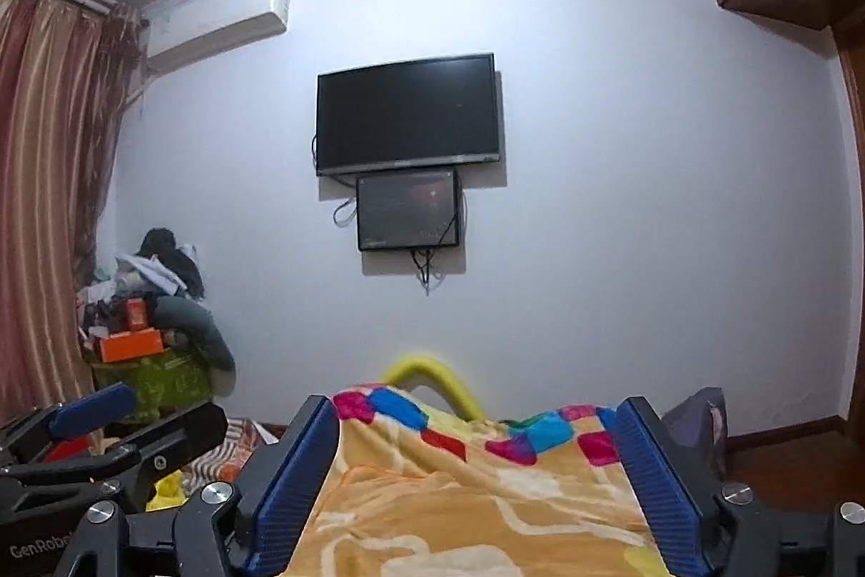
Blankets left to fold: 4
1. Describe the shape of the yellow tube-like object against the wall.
A curved arch
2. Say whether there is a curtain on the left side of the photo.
Yes, a curtain hangs on the left side.
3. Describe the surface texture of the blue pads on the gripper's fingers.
The blue pads have a ribbed surface with fine ridges.
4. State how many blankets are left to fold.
4 blankets
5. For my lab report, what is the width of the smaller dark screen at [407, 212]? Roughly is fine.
My estimate is 40 centimetres.
